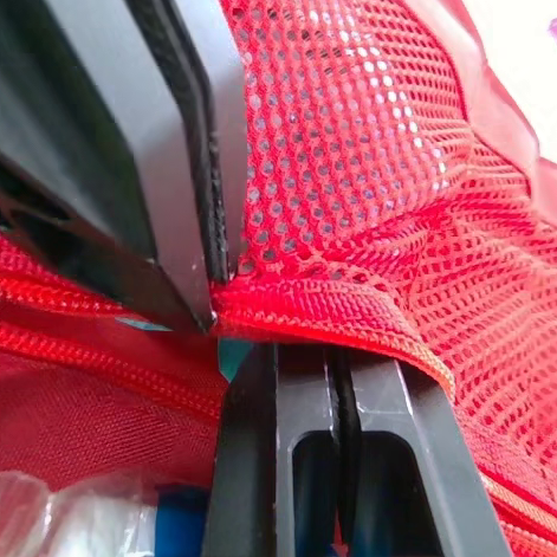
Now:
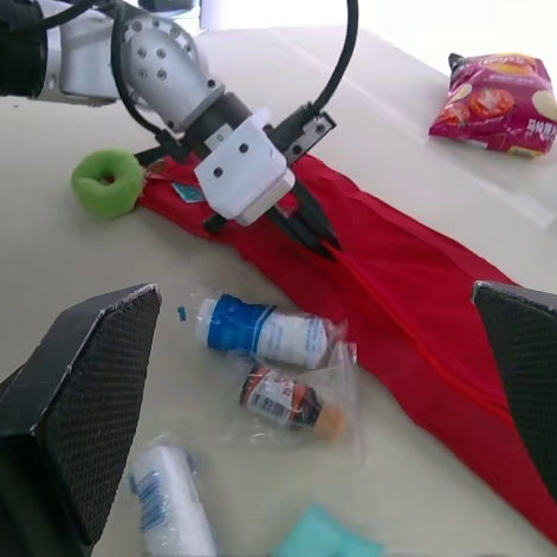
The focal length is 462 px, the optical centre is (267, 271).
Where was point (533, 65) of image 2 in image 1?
out of view
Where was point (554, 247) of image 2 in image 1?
out of view
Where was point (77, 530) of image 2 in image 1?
on the gripper
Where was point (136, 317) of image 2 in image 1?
on the gripper
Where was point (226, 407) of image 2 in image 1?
out of view
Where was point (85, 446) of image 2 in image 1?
on the gripper
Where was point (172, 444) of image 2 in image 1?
out of view
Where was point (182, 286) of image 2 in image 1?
out of view
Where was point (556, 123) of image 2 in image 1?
out of view
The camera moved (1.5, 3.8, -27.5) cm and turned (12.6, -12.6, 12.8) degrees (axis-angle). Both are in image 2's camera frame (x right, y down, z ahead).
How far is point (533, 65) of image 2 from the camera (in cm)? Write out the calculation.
Same point in image 1: out of view, so can't triangulate
Depth ≈ 60.4 cm
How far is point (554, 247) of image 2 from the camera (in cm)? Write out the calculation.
Same point in image 1: out of view, so can't triangulate
Depth ≈ 44.6 cm
